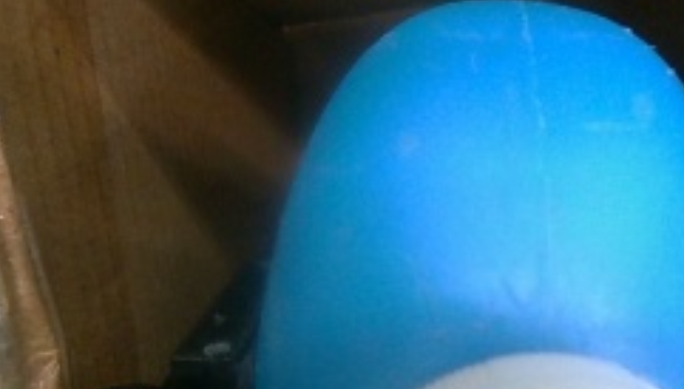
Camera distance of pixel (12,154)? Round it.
7 centimeters
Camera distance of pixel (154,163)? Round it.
11 centimeters
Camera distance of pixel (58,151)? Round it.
8 centimeters
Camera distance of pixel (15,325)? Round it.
7 centimeters
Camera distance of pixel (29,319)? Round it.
7 centimeters
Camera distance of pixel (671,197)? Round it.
7 centimeters
